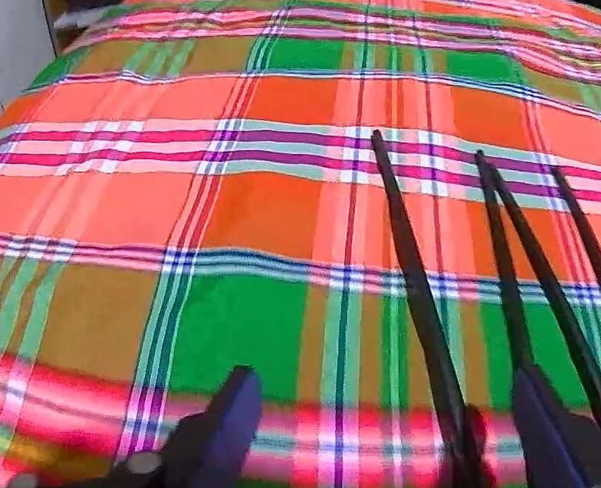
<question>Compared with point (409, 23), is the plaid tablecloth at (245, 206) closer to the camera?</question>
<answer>yes</answer>
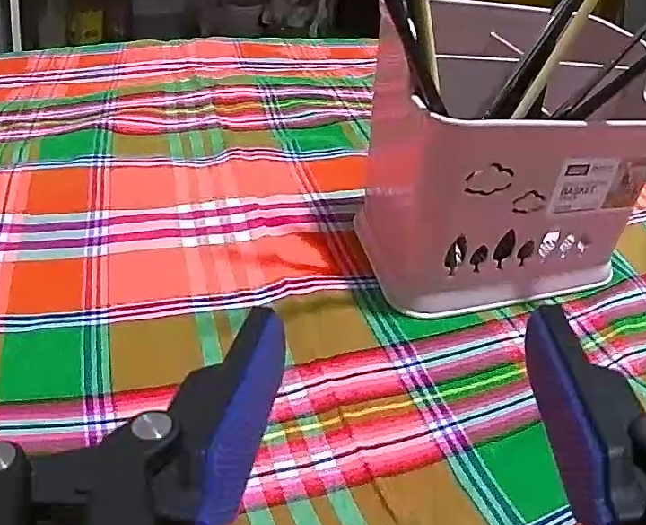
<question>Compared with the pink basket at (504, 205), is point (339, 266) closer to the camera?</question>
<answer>no</answer>
